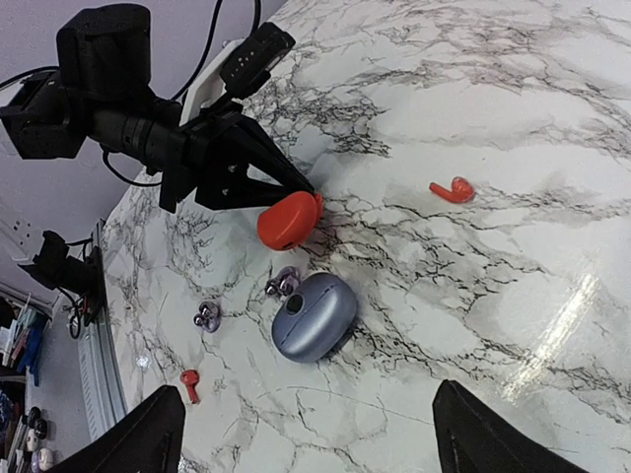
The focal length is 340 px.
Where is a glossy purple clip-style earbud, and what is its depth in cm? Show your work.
Pixel: (283, 285)
Endpoints: (270, 295), (298, 271)
Size in pixels = √((298 − 270)² + (295 − 271)²) = 37 px
Actual size ≈ 2.8 cm
Depth = focal length × actual size / size in pixels = 340 × 2.8 / 37 = 25.7 cm
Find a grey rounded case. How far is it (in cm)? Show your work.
Pixel: (316, 315)
Endpoints: (282, 353), (345, 284)
Size in pixels = √((345 − 282)² + (353 − 284)²) = 93 px
Actual size ≈ 6.0 cm
Depth = focal length × actual size / size in pixels = 340 × 6.0 / 93 = 21.9 cm
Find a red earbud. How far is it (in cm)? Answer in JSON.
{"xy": [460, 192], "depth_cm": 20.3}
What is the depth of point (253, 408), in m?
0.230
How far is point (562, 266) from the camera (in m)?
0.152
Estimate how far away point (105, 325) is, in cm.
45.2
